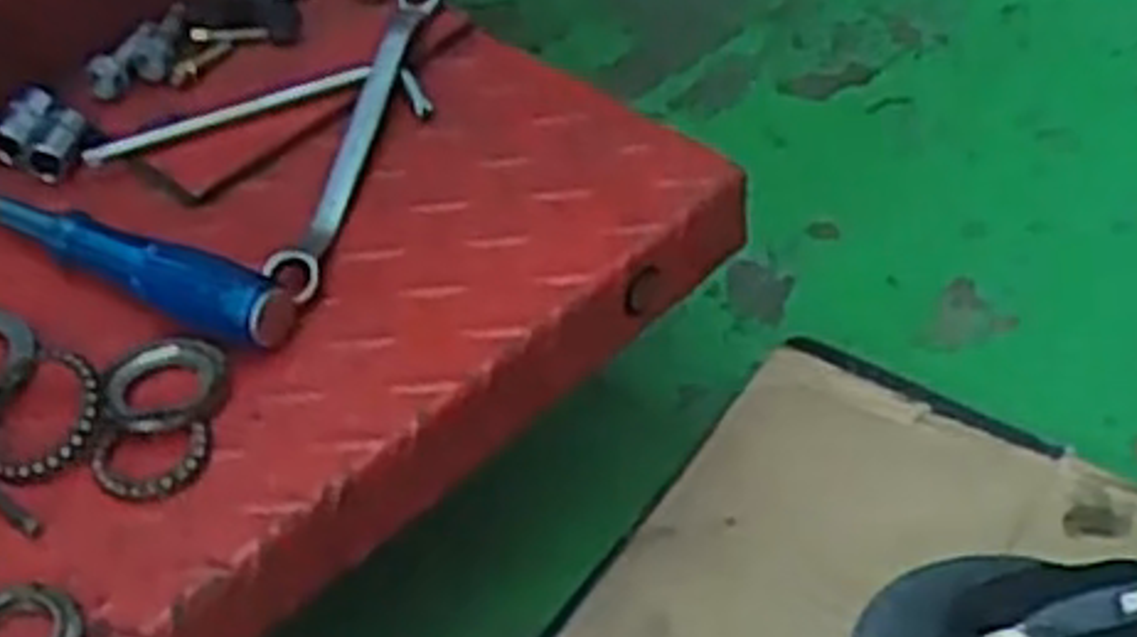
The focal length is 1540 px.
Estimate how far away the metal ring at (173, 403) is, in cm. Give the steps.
Edge pixels: (102, 386), (230, 386)
True size: about 4.4 cm
Apparent size = 230 - 102 = 128 px
Distance = focal length * true size / apparent size = 1540 * 4.4 / 128 = 52.9 cm
